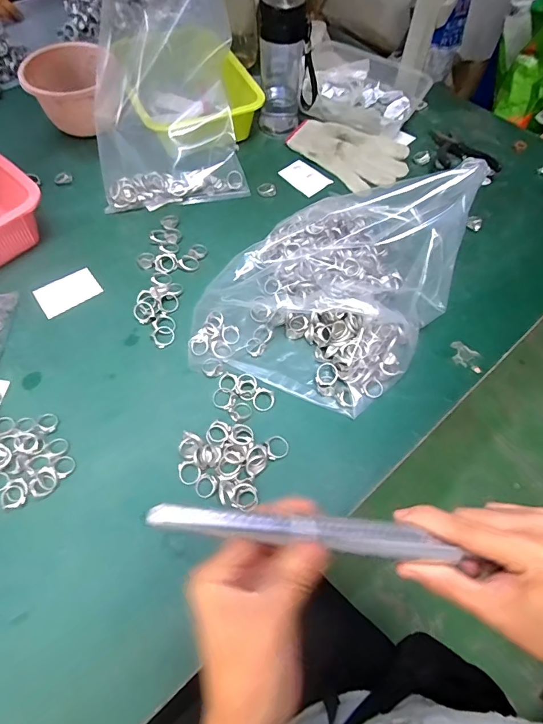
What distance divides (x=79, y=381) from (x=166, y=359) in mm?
102

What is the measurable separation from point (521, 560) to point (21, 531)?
1.381ft

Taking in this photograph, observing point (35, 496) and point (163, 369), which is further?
point (163, 369)

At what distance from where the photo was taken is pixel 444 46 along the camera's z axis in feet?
6.58

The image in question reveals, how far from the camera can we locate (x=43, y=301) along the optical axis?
0.54 metres

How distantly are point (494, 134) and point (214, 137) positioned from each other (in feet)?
1.65

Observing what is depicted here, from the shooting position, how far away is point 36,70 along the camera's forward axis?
2.249 ft

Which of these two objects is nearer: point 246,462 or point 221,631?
point 221,631

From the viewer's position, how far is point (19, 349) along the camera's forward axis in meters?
0.51

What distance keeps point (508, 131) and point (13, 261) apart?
0.85 m

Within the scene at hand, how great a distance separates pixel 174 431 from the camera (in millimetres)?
462

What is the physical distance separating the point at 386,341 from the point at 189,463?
26.3 centimetres

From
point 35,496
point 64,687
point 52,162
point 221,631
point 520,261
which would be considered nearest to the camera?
point 221,631

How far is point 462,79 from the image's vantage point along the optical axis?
191.8 centimetres

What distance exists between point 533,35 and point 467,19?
74.0 cm

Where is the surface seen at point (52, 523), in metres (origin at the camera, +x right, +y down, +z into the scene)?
(-0.215, 0.158, 0.413)

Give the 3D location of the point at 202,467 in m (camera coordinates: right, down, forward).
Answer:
(-0.071, 0.108, 0.432)

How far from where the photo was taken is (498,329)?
0.55m

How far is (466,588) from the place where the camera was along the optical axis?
0.24 metres

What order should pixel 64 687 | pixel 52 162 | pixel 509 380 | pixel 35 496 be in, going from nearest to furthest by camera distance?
pixel 64 687 < pixel 35 496 < pixel 52 162 < pixel 509 380

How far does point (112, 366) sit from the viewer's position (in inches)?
19.60

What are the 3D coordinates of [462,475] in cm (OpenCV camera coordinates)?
(52.8, 31.4, 116.5)

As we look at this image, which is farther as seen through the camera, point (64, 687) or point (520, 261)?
point (520, 261)
